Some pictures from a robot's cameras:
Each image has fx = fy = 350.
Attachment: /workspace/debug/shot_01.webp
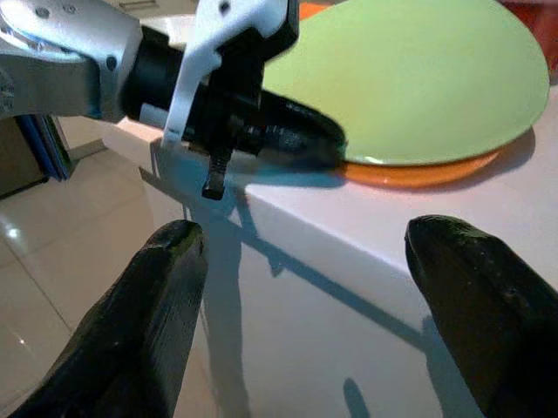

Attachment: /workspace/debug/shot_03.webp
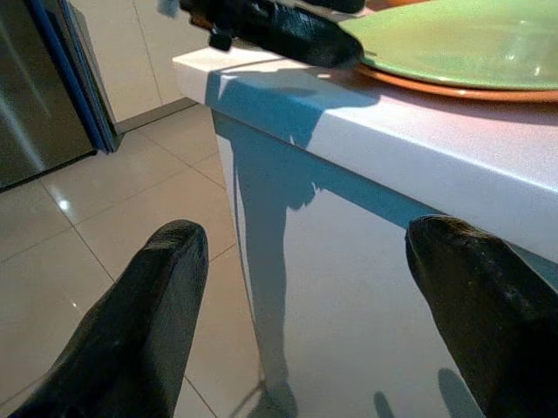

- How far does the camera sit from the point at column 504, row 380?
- 6.3 cm, roughly.
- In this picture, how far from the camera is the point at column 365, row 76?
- Its depth is about 25.9 cm.
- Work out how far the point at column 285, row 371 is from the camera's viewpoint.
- 61.1 cm from the camera.
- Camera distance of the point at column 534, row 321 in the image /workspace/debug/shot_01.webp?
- It's 5.7 cm away.
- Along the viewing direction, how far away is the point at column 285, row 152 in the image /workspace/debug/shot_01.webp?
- It's about 22.2 cm away.
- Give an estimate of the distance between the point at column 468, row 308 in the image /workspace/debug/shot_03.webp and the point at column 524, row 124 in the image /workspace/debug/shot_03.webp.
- approx 15.9 cm
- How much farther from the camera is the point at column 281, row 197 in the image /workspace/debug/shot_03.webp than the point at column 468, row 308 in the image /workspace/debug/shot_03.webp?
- Estimated 26.6 cm.
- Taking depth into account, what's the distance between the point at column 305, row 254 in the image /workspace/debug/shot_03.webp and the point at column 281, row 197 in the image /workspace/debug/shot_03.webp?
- Somewhere around 6.5 cm.
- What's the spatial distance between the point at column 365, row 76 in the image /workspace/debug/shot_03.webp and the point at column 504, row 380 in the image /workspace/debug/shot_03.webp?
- Roughly 23.5 cm in a straight line.
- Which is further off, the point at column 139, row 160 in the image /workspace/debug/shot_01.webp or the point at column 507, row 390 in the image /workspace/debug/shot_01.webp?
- The point at column 139, row 160 in the image /workspace/debug/shot_01.webp is farther.
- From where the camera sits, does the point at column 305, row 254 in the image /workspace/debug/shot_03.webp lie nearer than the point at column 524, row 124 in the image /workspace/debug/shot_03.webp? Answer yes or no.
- no
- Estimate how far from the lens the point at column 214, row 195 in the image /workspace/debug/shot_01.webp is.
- 21.3 cm or so.
